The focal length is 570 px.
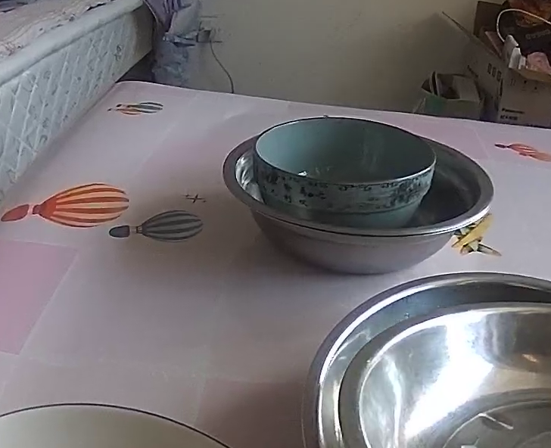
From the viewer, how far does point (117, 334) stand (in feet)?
0.942

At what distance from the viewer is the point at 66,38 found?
100.7 cm

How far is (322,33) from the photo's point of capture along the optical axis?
5.986 feet

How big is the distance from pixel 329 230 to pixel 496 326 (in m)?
0.107

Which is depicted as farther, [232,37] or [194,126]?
[232,37]

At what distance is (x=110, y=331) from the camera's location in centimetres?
28.8

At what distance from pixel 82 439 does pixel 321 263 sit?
0.175m

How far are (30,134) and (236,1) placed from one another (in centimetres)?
105.1

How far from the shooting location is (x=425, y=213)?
353 millimetres

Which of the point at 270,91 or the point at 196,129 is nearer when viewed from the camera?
the point at 196,129

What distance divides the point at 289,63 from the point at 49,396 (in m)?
1.752

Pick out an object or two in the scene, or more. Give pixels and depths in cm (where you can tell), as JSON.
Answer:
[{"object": "steel bowl", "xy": [360, 235], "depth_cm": 29.1}, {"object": "teal bowl", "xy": [343, 173]}, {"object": "pink table", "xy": [105, 303], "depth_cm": 30.9}]

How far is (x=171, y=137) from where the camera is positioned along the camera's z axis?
20.35 inches

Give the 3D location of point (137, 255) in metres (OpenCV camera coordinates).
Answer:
(-0.088, 0.017, 0.352)

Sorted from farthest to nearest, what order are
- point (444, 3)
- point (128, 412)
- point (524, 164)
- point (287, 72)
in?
point (287, 72), point (444, 3), point (524, 164), point (128, 412)

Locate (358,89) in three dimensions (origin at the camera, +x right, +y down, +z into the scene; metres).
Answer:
(0.267, -0.466, 1.900)

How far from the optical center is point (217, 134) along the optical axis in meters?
0.530

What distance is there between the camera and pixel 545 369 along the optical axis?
20.8 centimetres
